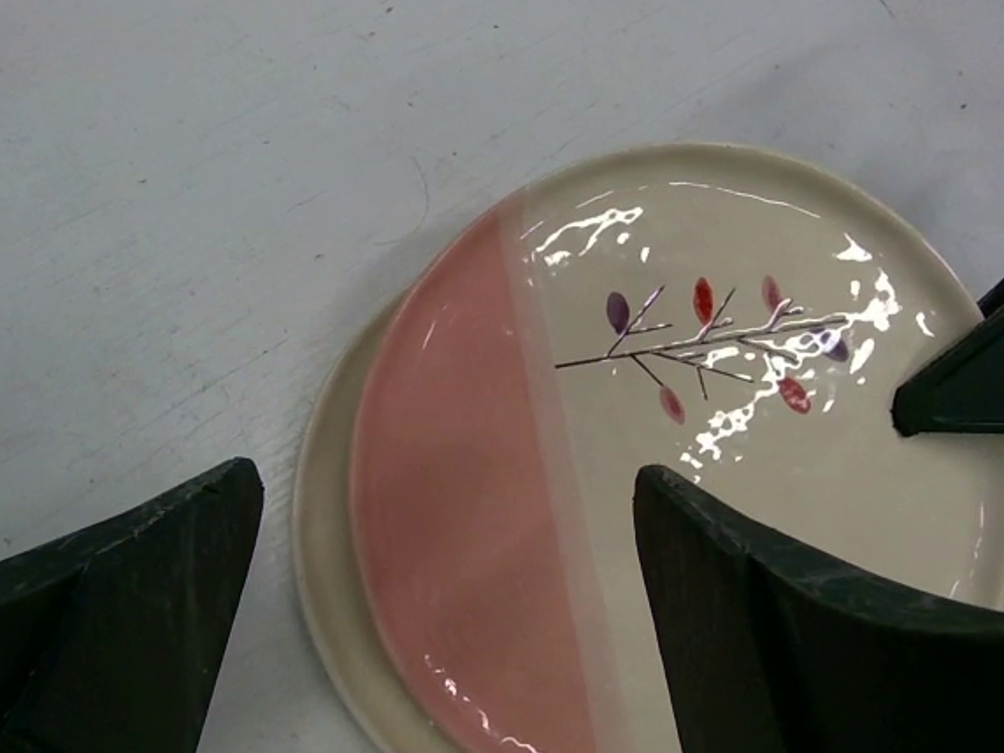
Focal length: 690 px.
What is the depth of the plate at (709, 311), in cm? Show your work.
Physical span: about 23.0 cm
Edge pixels: (387, 649), (948, 269)
Span in pixels = sqrt((948 - 387)^2 + (649 - 269)^2) = 678 px
Distance from the camera = focal length * physical span / span in pixels = 690 * 23.0 / 678 = 23.4 cm
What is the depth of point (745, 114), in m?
0.33
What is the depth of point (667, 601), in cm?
12.4
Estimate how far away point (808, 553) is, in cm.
9.4
